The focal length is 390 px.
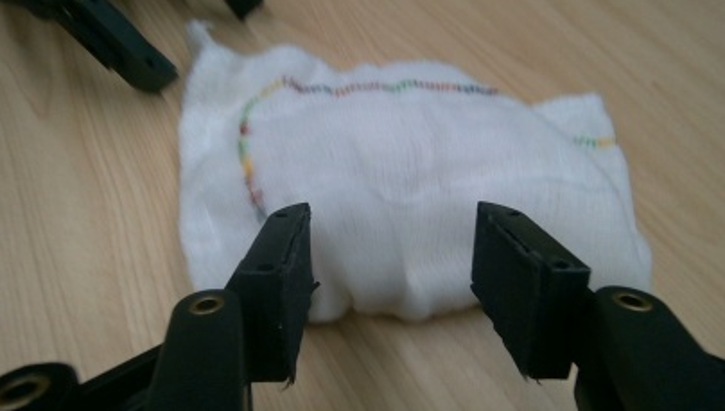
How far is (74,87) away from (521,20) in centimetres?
24.5

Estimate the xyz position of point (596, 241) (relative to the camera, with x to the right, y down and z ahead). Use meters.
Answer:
(0.072, 0.011, 0.120)

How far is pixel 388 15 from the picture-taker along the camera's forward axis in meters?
0.225

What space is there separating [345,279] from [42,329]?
0.322ft

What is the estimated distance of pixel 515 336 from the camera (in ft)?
0.254

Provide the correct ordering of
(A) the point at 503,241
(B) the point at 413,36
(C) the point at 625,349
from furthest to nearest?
1. (B) the point at 413,36
2. (A) the point at 503,241
3. (C) the point at 625,349

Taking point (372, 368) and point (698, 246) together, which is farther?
point (698, 246)

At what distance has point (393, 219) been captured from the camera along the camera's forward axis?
0.131 metres

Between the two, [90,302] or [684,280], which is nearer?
[90,302]

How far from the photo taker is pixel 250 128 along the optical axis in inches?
5.72

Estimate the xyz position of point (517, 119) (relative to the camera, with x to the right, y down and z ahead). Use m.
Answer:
(0.058, -0.032, 0.146)

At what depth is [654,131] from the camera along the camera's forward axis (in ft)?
0.674

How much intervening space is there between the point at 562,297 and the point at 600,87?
19.7 cm

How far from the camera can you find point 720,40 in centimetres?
25.7

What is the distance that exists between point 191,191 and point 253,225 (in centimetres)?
3.9

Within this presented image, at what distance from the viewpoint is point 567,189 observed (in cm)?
12.2

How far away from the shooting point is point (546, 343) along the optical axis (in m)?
0.072
